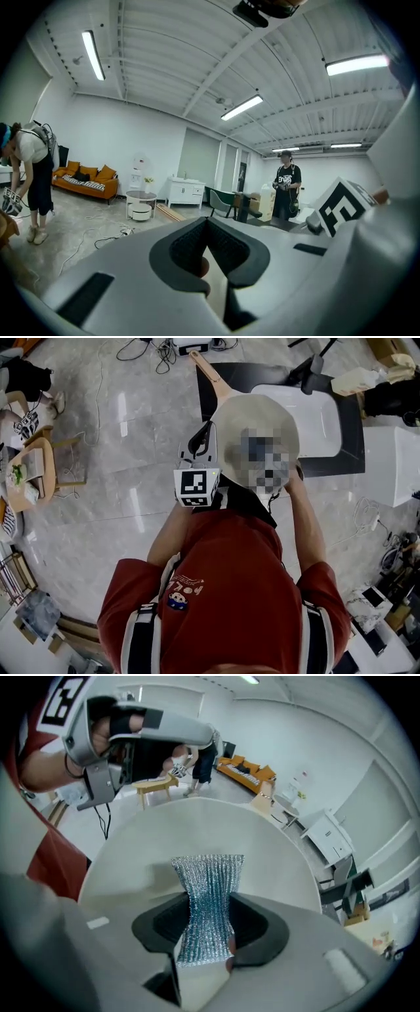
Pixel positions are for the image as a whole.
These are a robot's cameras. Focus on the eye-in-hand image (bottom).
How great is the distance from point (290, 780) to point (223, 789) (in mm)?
1529

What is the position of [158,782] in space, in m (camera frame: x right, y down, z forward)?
(-0.606, -0.733, 0.971)

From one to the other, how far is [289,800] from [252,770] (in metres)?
1.251

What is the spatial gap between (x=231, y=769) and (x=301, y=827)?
7.829 feet

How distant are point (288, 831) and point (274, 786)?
1.330m

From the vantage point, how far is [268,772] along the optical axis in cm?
199.3

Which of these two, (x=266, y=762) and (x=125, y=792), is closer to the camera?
(x=125, y=792)

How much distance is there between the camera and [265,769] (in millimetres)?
2018

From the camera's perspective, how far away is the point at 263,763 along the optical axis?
6.631 feet

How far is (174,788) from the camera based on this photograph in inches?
73.37

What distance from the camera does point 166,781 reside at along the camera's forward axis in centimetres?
100.6

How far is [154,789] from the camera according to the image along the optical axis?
975 millimetres

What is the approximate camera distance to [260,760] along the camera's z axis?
2.030 m

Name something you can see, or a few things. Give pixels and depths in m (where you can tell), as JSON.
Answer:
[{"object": "scrubber", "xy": [206, 892]}, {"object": "orange sofa", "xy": [249, 771], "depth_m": 2.186}, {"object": "white cabinet", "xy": [326, 837]}, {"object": "small wooden table", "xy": [157, 783], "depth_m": 0.948}]

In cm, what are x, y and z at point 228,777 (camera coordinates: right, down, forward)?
(56.2, -202.0, 265.3)

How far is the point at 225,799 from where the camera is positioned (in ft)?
6.175
